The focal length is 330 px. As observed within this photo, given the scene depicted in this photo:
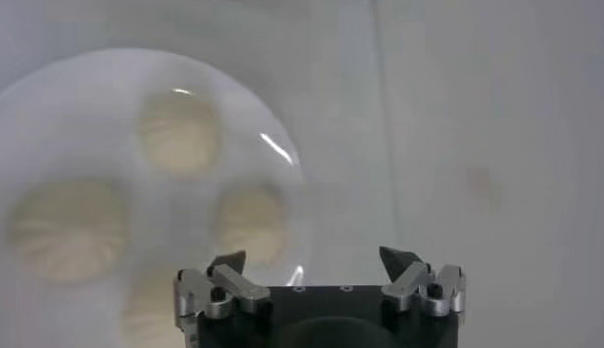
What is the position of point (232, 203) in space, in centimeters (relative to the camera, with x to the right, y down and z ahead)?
(-7.7, 3.2, 36.0)

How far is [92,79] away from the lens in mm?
283

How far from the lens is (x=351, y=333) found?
129 millimetres

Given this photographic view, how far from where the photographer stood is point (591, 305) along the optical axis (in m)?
0.352

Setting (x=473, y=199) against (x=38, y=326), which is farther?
(x=473, y=199)

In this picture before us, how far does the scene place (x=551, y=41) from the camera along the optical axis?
0.388 meters

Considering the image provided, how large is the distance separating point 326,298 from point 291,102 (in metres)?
0.325

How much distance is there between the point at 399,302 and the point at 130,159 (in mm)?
267

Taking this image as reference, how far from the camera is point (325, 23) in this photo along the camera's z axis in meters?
0.506

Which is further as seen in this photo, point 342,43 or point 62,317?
point 342,43

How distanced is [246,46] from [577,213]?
0.430 metres

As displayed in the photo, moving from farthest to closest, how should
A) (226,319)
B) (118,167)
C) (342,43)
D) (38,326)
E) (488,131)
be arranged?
(342,43) > (488,131) > (118,167) > (38,326) > (226,319)

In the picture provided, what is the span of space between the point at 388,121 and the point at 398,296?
43.8 centimetres

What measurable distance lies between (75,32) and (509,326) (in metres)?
0.583

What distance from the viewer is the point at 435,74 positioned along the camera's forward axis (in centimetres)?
49.4

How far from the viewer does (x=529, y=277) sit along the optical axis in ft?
1.296

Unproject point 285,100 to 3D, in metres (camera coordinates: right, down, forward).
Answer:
(-0.022, -0.096, 0.434)

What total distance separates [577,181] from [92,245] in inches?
19.50

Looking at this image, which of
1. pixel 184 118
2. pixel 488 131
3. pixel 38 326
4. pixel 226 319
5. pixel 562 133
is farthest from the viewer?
pixel 488 131

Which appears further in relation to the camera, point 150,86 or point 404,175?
point 404,175

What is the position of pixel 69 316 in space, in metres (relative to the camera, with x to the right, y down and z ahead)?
(-0.187, 0.114, 0.258)

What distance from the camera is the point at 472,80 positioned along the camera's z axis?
45.3 cm

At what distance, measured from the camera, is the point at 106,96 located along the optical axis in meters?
0.293
